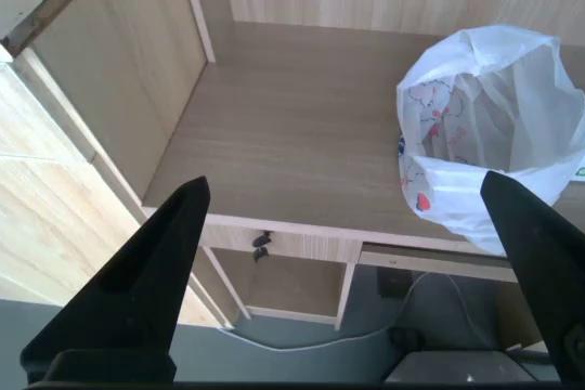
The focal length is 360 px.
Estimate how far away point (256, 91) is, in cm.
63.8
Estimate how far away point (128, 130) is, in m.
0.460
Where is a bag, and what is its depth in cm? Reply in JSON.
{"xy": [496, 119], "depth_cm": 58.2}
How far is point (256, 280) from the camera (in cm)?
106.0
